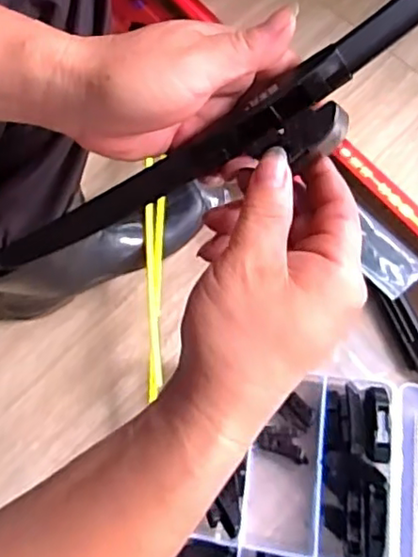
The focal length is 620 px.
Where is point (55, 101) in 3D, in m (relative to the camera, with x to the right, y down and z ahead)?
(-0.074, -0.086, 0.284)

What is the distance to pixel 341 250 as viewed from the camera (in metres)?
0.29

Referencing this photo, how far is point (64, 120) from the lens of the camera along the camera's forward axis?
29.3 cm

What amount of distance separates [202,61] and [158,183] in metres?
0.09

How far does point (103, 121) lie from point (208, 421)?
140 millimetres

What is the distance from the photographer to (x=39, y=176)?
48.2 centimetres

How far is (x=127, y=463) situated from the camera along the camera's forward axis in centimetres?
29.6

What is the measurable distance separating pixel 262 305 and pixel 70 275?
37.6 cm

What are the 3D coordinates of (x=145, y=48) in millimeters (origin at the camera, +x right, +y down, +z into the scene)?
(-29, -107, 269)

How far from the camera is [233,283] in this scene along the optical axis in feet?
0.91

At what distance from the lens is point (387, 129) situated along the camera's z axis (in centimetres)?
74.0

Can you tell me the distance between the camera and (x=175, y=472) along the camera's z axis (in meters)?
0.28

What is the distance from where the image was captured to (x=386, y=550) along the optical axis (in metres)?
0.61

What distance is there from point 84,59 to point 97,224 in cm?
11.5

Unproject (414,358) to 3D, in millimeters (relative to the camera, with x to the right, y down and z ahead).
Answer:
(209, 73, 658)

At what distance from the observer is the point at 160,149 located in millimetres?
339
